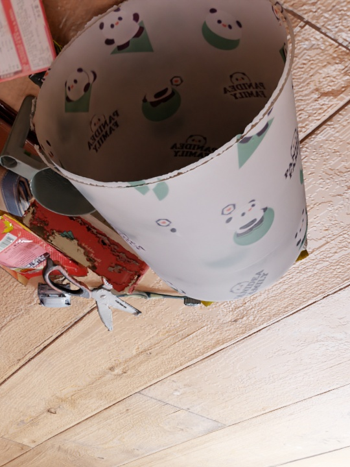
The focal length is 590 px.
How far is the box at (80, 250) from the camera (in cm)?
75.3
